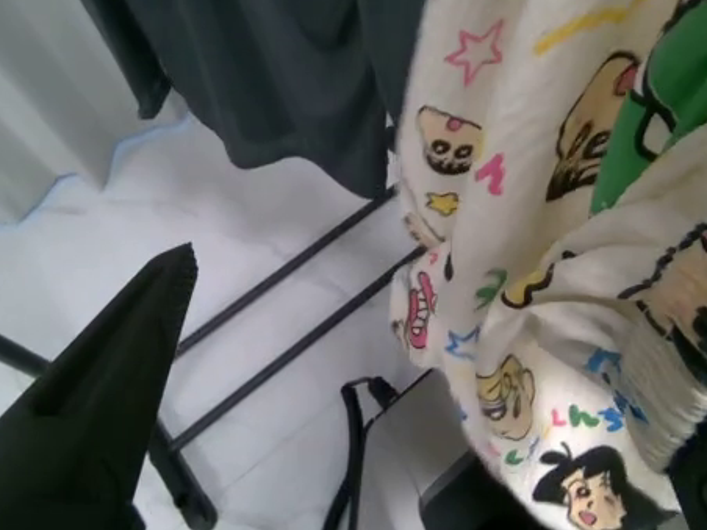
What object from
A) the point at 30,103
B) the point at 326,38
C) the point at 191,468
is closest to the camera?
the point at 326,38

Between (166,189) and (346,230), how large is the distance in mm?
426

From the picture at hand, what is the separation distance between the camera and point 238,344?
0.89m

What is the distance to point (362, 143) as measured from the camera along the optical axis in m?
0.58

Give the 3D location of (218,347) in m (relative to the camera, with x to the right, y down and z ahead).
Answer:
(-0.237, 0.146, 0.889)

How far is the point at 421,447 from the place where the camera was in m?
0.53

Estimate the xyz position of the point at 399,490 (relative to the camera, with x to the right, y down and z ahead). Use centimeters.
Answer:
(4.7, 23.1, 51.6)

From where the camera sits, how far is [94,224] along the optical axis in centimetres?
108.3

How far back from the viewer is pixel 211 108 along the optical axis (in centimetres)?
56.9

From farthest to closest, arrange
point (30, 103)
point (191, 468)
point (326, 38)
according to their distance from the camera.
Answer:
point (30, 103), point (191, 468), point (326, 38)

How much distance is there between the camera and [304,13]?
445mm

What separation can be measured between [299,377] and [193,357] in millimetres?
198

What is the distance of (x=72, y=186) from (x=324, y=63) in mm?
899

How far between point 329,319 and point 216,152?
51.4cm

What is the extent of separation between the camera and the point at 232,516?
74.4cm

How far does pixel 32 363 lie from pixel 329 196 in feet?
2.05

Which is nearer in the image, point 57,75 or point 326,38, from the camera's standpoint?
point 326,38

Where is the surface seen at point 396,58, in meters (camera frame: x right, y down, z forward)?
(0.037, -0.177, 0.439)

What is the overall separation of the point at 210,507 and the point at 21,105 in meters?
0.82

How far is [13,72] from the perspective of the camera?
926 millimetres

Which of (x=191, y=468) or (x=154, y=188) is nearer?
(x=191, y=468)

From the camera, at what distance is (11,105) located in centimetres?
96.5

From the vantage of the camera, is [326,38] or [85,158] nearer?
[326,38]
